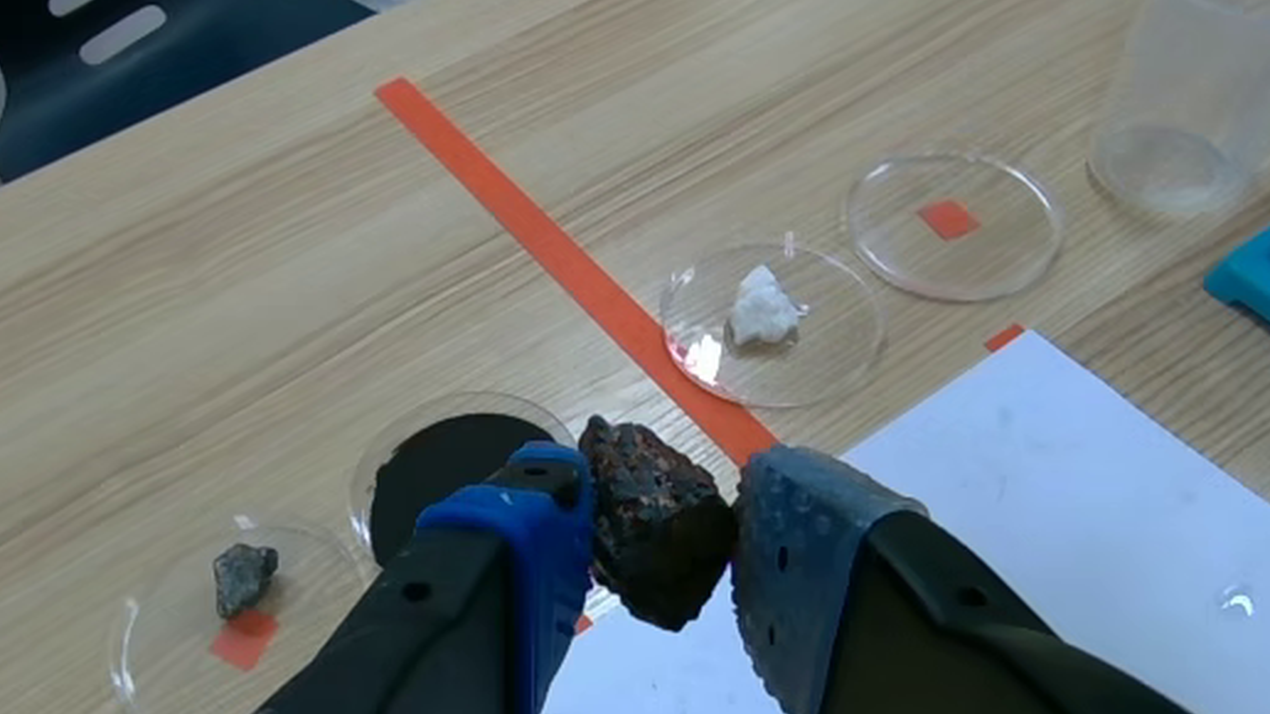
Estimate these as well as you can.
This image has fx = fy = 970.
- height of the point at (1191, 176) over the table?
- around 0.8 inches
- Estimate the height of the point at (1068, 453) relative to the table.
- around 0.0 inches
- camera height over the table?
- around 12.0 inches
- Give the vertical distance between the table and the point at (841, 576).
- around 7.8 inches
